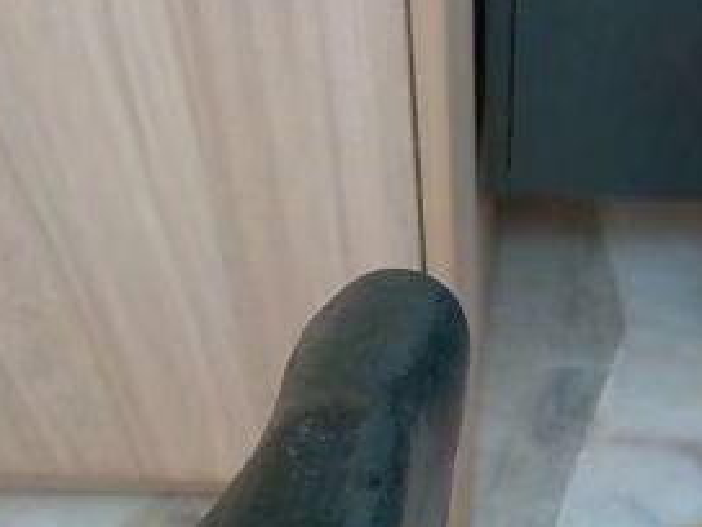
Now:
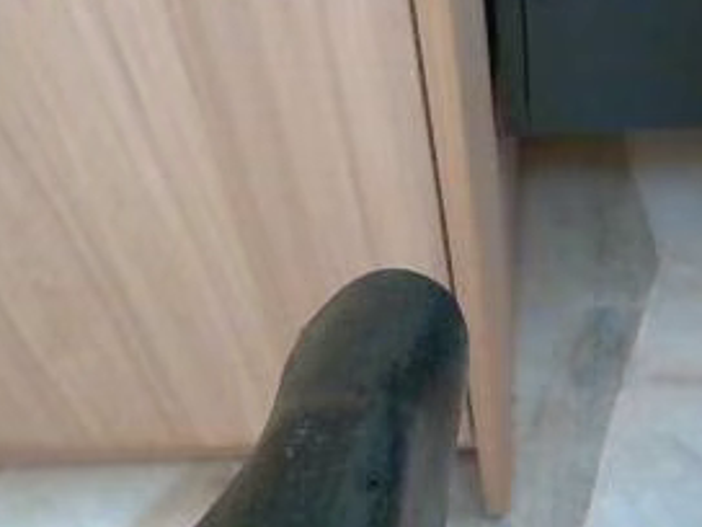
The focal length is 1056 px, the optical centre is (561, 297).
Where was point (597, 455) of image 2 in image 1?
[555, 511]
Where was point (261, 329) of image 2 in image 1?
[238, 365]
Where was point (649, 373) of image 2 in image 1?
[610, 434]
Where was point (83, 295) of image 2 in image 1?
[66, 322]
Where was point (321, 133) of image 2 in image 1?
[314, 178]
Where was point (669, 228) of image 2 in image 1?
[637, 295]
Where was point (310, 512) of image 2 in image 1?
on the gripper
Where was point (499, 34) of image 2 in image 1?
[486, 98]
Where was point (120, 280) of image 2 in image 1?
[103, 308]
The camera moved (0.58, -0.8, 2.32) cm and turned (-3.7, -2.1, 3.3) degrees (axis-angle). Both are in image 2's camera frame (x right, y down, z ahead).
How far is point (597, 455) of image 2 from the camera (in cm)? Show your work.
Match in image 1: (555, 511)
Lens distortion: small
Corrected for the turn = (555, 511) rotated by (3.7, 2.1, -3.3) degrees = (604, 440)
Disparity in y = 440 - 455 = -15 px
Pixels from centre = 440 - 297 = 143 px
Depth = (focal length * move down - pixels from centre * move ahead) / disparity = (1056 * (-0.8) - 143 * 2.32) / (-15) = (-844.8 - 331.76) / (-15) = -1176.56 / (-15) = 78.4 cm
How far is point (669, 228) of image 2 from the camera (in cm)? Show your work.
Match in image 1: (637, 295)
Lens distortion: small
Corrected for the turn = (637, 295) rotated by (3.7, 2.1, -3.3) degrees = (674, 221)
Disparity in y = 221 - 228 = -7 px, too small to triangulate
Estimated depth ~ 97.2 cm
